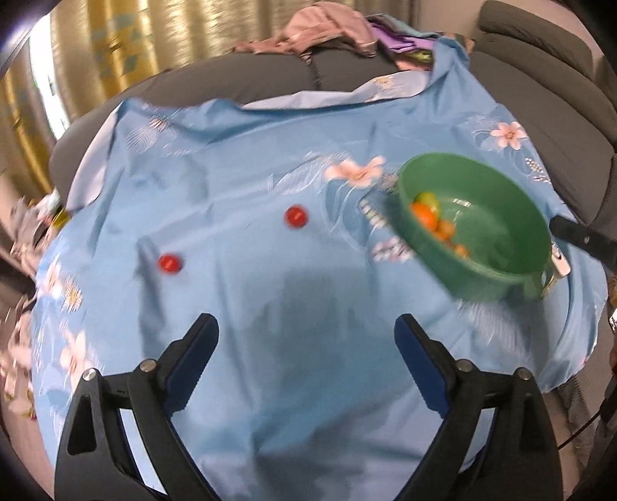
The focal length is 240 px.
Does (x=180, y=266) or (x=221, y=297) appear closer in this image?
(x=221, y=297)

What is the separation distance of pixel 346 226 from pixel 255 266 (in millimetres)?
116

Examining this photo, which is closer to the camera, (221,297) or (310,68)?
(221,297)

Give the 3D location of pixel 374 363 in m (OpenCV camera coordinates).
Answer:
(0.054, 0.093, 0.177)

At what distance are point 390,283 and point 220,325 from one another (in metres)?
0.173

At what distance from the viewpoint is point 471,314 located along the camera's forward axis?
200 mm

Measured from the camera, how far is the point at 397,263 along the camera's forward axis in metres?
0.220

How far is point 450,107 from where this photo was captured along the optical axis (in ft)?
1.701

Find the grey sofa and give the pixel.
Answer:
(540,96)

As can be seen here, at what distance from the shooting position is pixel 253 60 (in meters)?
0.434

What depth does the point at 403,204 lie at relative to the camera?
20.7 cm

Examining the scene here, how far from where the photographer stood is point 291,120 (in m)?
0.508

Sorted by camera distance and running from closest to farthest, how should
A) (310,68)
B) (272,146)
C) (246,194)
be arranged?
1. (246,194)
2. (272,146)
3. (310,68)

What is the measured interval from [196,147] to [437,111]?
2.175ft

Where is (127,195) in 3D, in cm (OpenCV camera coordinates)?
(-35.6, -10.9, 35.2)

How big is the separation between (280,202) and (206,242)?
11.3cm

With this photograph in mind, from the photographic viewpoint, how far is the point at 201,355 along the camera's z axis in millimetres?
83

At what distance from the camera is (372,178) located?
0.980 ft
